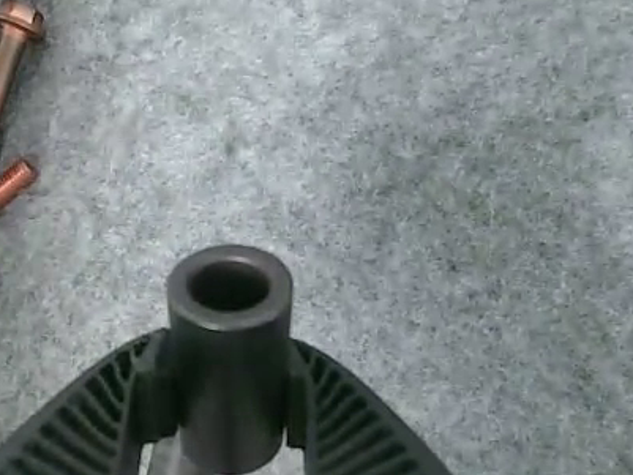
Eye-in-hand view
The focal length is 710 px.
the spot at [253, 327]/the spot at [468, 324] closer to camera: The spot at [253, 327].
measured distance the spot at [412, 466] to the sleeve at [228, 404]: 3.4 centimeters.
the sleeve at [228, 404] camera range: 11.5 centimeters.
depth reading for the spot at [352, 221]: 22.1 centimeters.
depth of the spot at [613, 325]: 19.7 centimeters.
